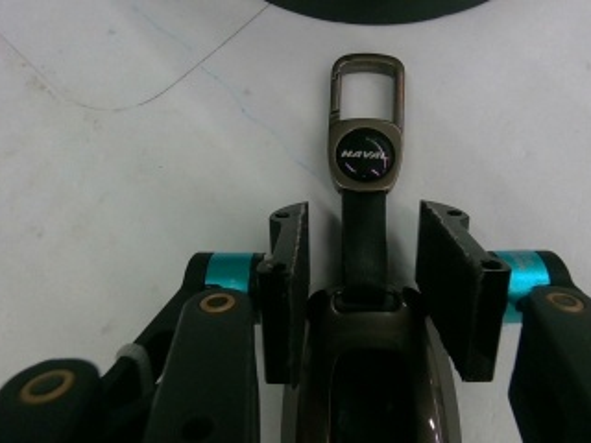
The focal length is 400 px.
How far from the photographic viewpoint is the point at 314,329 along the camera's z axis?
8.5cm

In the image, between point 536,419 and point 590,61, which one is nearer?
point 536,419

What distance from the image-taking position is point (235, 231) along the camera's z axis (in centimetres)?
11.4

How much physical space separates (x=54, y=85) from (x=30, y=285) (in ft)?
0.199

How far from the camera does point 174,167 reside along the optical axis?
119 millimetres

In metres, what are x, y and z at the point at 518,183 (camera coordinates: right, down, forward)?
(0.062, -0.011, 0.108)

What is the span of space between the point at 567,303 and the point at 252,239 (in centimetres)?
7.6

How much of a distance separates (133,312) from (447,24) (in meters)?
0.124

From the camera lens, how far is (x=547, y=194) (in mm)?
106

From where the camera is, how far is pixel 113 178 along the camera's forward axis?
120 millimetres

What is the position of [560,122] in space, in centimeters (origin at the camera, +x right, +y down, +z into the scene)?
(7.6, -2.8, 10.9)

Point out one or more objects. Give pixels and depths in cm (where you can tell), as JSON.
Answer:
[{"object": "rectangular clasp ring", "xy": [370, 83]}, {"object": "dark glossy key fob", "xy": [366, 370], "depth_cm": 8.8}, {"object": "round metal emblem", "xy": [366, 155], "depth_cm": 10.2}]

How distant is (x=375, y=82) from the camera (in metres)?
0.117

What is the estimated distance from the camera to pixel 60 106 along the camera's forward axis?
12.7 cm

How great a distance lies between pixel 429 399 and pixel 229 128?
0.289 ft

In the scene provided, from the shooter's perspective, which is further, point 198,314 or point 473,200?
point 473,200

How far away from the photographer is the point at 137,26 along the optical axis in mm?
129

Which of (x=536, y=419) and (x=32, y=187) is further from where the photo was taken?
(x=32, y=187)
